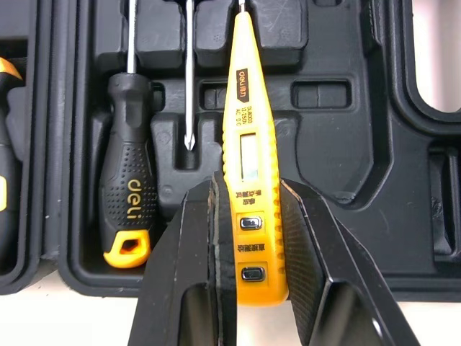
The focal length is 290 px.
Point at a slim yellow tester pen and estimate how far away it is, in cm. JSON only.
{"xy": [248, 130], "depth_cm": 9.9}
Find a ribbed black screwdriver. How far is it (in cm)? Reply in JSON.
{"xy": [130, 180], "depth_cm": 12.5}
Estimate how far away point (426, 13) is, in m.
0.144
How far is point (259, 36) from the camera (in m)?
0.124
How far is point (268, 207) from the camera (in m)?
0.090
